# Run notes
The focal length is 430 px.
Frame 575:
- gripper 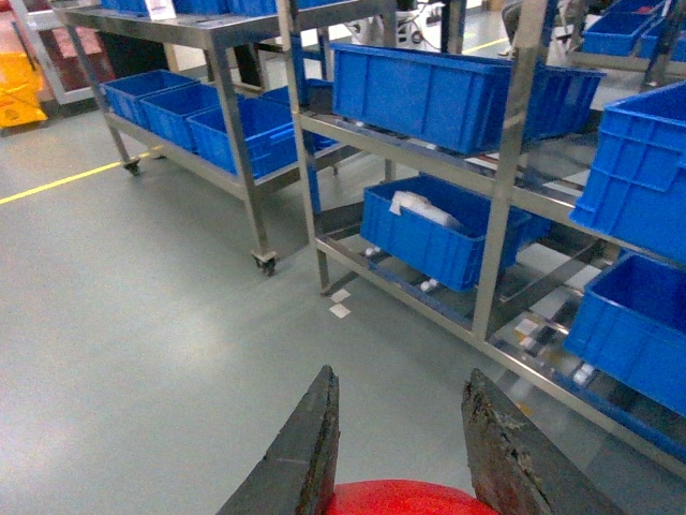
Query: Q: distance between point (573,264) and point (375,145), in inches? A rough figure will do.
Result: 30 inches
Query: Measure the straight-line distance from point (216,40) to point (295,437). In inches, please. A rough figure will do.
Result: 54 inches
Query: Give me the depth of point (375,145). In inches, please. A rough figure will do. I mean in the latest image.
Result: 40 inches
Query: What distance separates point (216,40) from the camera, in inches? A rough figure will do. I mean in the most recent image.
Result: 47 inches
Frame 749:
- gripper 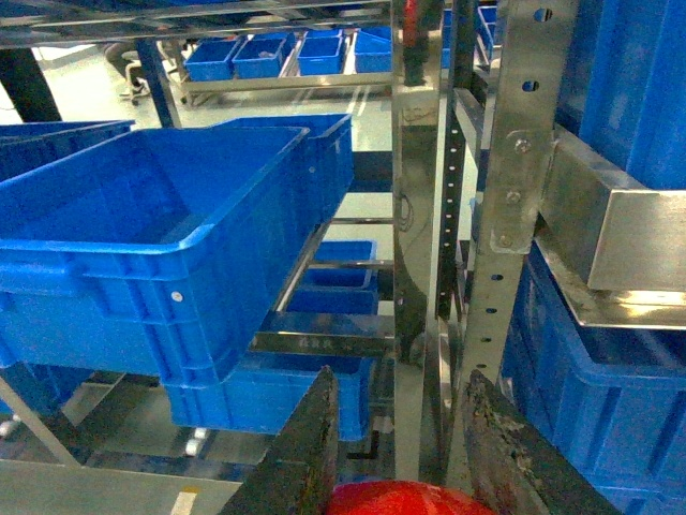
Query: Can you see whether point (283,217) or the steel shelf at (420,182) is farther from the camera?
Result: point (283,217)
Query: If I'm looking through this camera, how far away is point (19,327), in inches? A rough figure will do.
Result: 17 inches
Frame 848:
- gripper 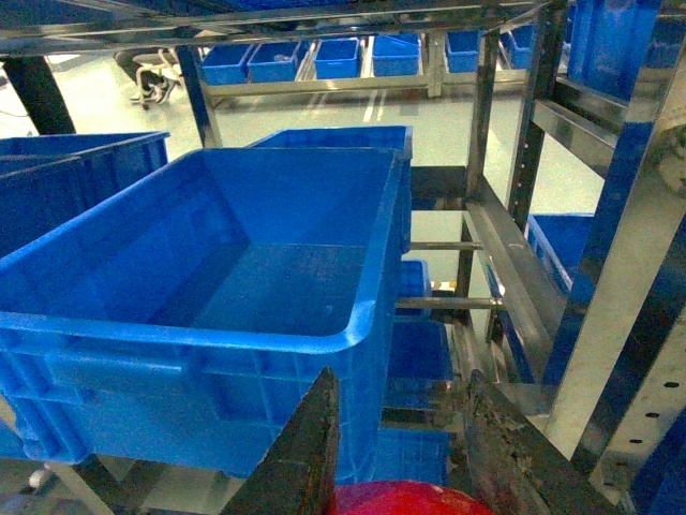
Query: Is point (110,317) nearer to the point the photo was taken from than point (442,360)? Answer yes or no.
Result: yes
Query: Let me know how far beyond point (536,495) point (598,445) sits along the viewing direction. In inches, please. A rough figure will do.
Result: 17 inches
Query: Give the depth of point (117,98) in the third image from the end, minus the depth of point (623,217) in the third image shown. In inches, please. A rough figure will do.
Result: 73 inches
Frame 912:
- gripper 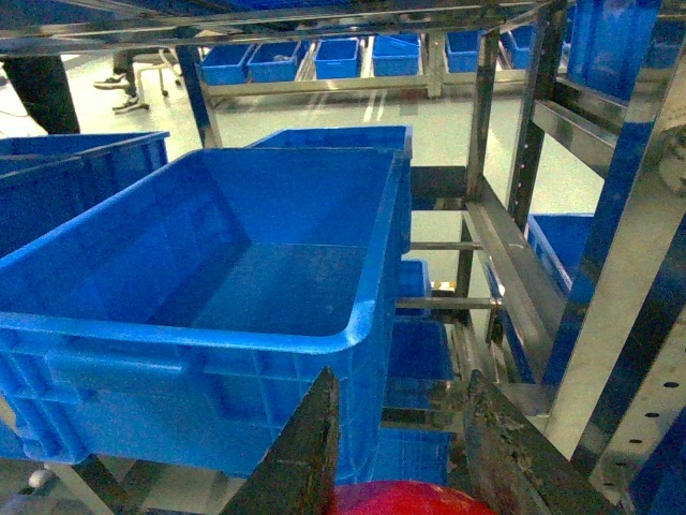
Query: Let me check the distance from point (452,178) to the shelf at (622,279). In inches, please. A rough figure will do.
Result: 30 inches
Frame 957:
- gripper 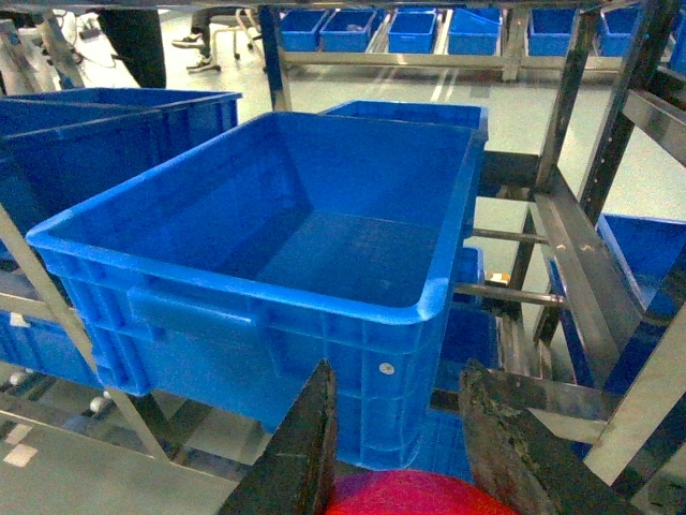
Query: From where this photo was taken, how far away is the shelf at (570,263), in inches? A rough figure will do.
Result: 27 inches
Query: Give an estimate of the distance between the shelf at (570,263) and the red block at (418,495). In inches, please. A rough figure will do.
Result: 27 inches
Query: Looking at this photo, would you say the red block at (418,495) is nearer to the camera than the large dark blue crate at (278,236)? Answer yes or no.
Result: yes
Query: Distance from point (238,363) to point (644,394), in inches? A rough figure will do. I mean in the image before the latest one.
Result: 15 inches
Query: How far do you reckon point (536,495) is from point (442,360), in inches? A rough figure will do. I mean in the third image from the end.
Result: 32 inches
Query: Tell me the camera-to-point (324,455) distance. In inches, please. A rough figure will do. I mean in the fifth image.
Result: 3 inches
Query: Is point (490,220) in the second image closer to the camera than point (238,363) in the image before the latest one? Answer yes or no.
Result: no
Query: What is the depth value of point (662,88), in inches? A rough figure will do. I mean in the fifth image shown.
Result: 30 inches
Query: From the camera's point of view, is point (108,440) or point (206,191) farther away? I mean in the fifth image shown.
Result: point (108,440)
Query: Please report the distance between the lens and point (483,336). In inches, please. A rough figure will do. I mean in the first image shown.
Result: 40 inches
